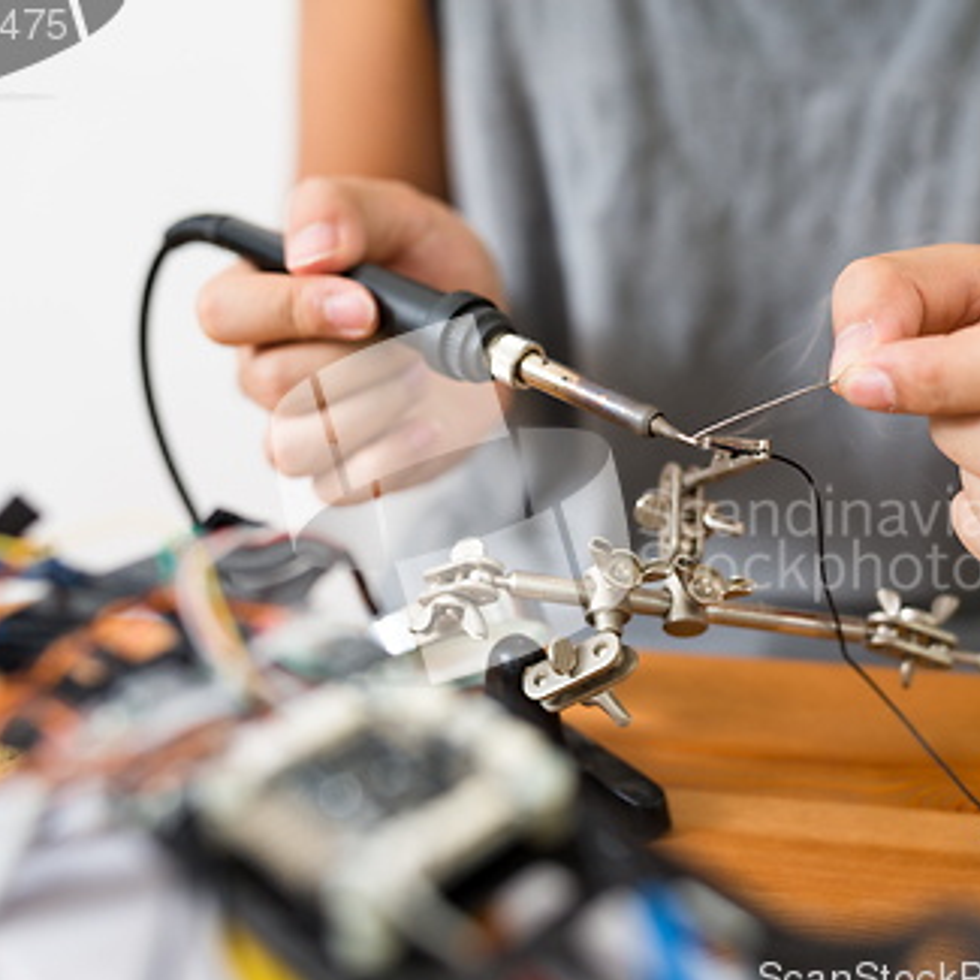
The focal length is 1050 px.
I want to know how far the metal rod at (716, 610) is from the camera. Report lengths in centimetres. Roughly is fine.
about 28 centimetres
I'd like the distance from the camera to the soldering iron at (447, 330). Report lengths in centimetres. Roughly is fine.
about 29 centimetres
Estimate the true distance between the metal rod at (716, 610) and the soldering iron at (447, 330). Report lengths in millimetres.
about 106 millimetres
